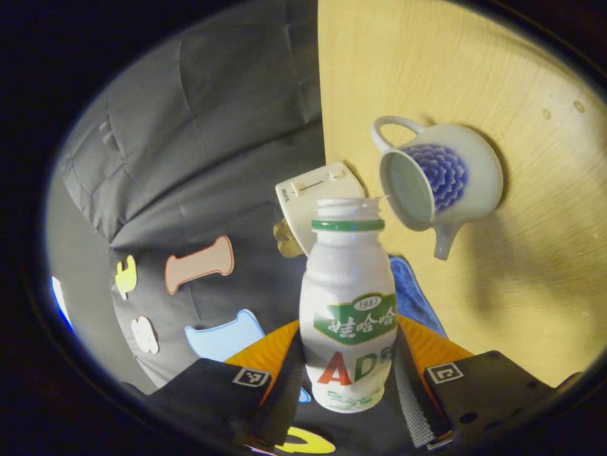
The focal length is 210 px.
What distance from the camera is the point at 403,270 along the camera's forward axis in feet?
1.095

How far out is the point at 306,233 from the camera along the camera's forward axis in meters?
0.394

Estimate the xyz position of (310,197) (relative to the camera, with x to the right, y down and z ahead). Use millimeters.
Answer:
(12, -64, 369)

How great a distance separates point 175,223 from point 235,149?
0.405 meters

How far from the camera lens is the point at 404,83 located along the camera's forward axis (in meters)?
0.126

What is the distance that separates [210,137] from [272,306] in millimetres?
550

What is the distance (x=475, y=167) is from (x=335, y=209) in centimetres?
9.0

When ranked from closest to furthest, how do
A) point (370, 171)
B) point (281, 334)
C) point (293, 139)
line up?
1. point (281, 334)
2. point (370, 171)
3. point (293, 139)

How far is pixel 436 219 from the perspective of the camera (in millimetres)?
99

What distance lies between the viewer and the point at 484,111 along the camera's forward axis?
7.0 cm

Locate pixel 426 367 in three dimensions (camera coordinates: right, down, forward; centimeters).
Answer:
(5.0, 7.1, 5.6)

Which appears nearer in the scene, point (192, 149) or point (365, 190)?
point (365, 190)

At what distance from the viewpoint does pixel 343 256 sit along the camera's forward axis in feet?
0.308

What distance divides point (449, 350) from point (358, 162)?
355 millimetres

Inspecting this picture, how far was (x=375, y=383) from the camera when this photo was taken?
0.305ft

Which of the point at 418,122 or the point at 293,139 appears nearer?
the point at 418,122

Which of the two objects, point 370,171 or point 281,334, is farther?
point 370,171

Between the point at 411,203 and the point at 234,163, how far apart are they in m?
0.611

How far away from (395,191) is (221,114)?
0.558 metres

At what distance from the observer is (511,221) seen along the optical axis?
0.091 m

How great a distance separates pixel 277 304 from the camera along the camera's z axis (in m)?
0.500

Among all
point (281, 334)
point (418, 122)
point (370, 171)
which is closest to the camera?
point (281, 334)

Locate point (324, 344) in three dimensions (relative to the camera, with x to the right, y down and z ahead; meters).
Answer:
(0.008, 0.071, 0.093)
